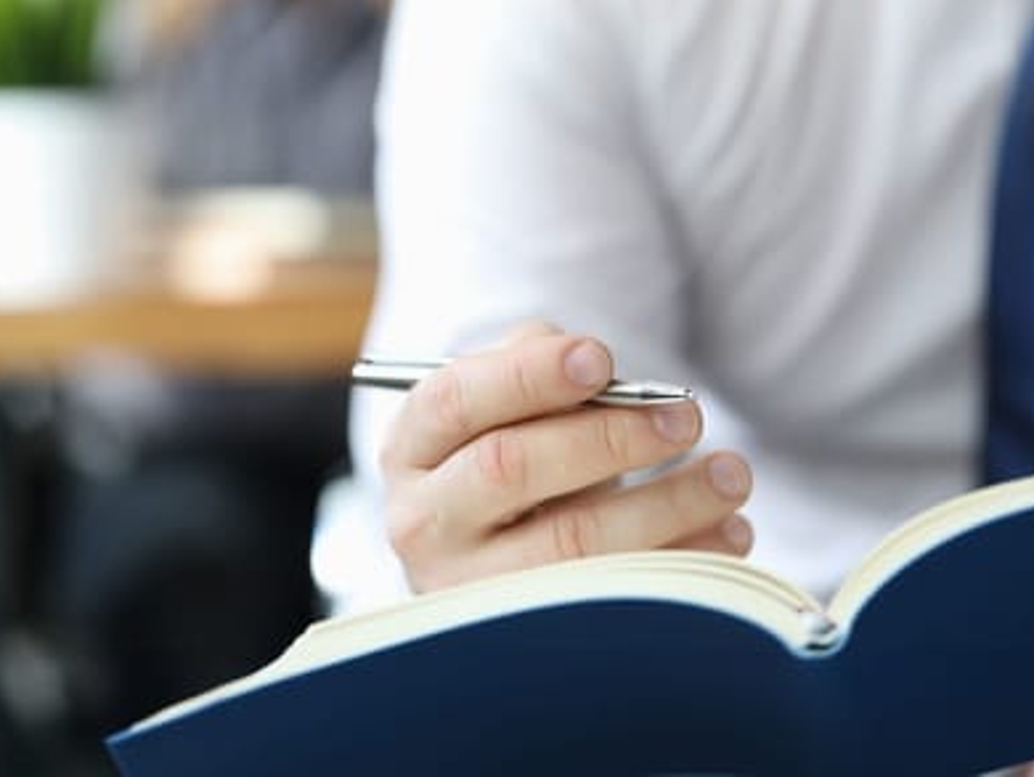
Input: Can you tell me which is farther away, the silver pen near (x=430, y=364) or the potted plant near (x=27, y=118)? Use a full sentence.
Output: Between the silver pen near (x=430, y=364) and the potted plant near (x=27, y=118), the one lying at greater depth is the potted plant.
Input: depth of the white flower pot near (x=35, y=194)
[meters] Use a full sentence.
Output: In this image, the depth of the white flower pot near (x=35, y=194) is roughly 1.970 m.
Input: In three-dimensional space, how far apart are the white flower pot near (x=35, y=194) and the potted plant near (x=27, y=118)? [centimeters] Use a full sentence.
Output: The vector from the white flower pot near (x=35, y=194) to the potted plant near (x=27, y=118) has a length of 4.5 cm.
